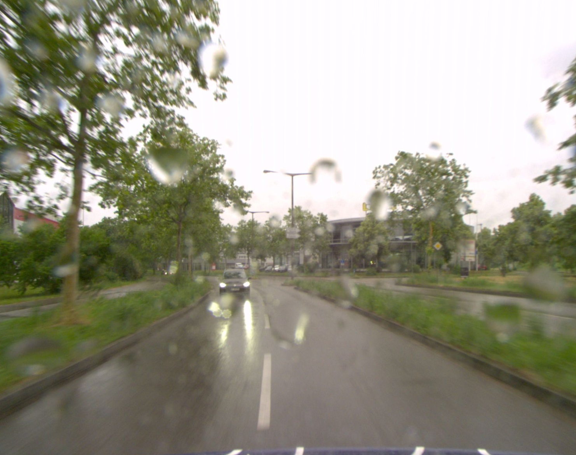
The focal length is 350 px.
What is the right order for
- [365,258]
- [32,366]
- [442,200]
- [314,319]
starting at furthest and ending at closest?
[365,258] → [442,200] → [314,319] → [32,366]

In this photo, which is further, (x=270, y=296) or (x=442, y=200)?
(x=442, y=200)

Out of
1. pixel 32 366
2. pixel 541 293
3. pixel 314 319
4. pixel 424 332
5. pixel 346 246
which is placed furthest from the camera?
pixel 346 246

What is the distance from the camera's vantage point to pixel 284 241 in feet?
199

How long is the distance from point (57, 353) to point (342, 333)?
5.87 m

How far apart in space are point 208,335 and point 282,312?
4.40 metres

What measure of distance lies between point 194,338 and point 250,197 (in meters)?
15.9

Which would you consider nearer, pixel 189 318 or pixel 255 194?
pixel 189 318

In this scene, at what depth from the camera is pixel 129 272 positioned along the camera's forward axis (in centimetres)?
3910

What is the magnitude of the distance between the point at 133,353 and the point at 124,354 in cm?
17

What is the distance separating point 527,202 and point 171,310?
49367 mm

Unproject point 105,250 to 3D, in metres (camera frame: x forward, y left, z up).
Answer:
(24.60, 12.33, -1.64)

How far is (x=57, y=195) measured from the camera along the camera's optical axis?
39.6 ft

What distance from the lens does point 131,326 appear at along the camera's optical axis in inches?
340

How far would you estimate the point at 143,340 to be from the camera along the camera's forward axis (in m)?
8.53

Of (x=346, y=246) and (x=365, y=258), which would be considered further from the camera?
(x=346, y=246)

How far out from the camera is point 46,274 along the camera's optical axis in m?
20.3

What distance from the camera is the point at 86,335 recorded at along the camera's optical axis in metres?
8.05

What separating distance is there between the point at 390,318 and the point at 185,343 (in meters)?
5.07

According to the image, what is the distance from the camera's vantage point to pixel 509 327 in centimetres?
575

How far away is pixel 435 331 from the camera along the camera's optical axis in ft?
21.9

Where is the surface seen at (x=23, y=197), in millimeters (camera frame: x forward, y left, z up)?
(11860, 8421, 888)

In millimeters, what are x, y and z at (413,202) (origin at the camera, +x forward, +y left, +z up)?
(27381, -9747, 1833)
